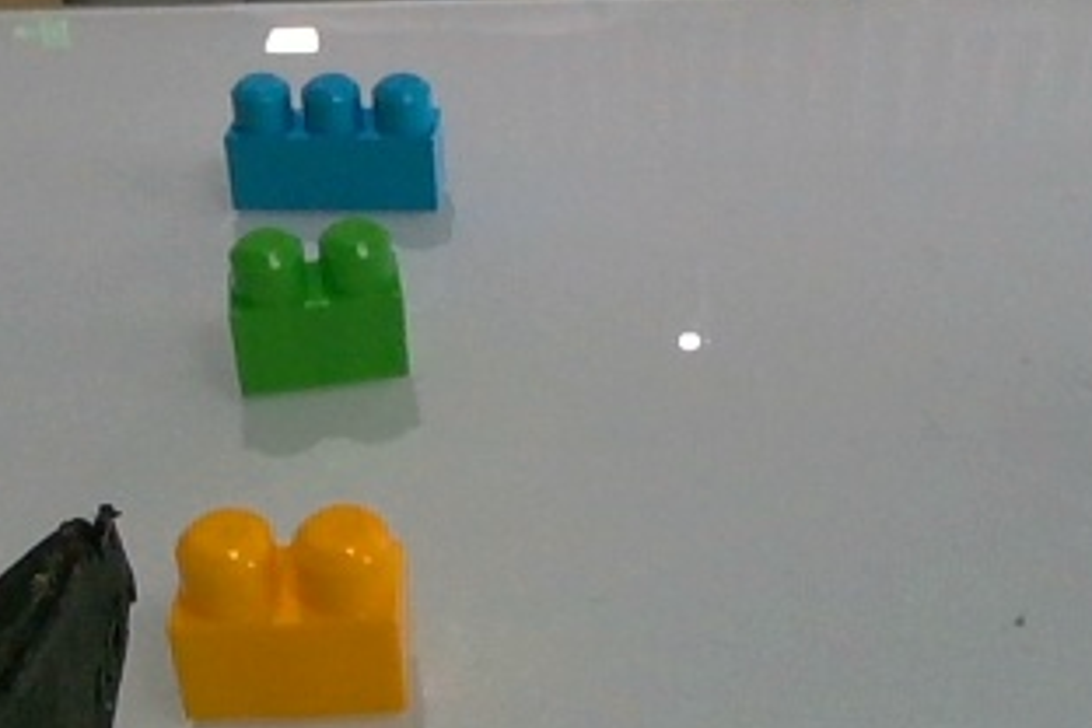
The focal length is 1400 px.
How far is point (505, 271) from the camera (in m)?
0.605
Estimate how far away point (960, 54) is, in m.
0.809
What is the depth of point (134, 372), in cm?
54.7
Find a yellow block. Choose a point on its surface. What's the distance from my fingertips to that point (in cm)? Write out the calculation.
Where the fingertips would meet: at (651, 495), depth ≈ 10.2 cm
Yellow block: at (288, 614), depth ≈ 37.7 cm
Ahead = object depth - fingertip depth = 37.7 - 10.2 = 27.5 cm
Right of the fingertips ≈ -7.4 cm
Down from the fingertips ≈ 9.0 cm
Total distance = √(ahead² + right² + down²) = √(27.5² + (-7.4)² + 9.0²) = 29.9 cm
